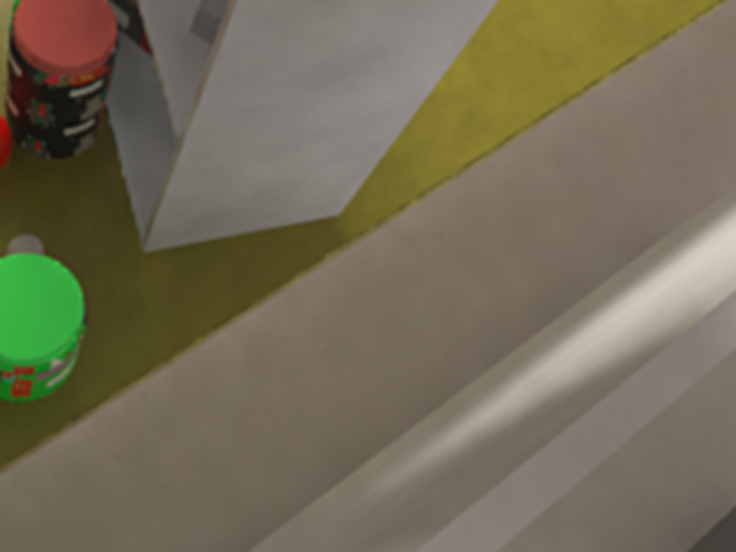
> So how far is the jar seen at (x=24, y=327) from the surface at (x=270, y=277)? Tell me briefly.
They're about 241 mm apart.
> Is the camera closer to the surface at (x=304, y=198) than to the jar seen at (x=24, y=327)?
No
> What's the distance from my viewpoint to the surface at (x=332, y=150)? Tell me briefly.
Approximately 847 mm.
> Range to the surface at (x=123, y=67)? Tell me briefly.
The surface at (x=123, y=67) sits about 974 mm away.
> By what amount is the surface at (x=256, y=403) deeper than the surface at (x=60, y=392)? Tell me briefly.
1027 mm farther.
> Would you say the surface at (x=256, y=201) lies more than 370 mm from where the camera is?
Yes
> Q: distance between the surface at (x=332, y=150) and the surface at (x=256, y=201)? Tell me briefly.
Somewhere around 87 mm.
